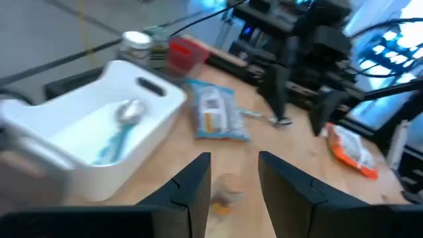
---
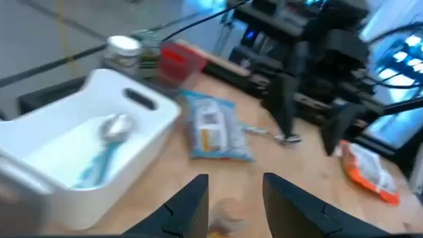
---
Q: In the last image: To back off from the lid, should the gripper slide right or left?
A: Right
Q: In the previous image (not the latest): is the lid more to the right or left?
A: Left
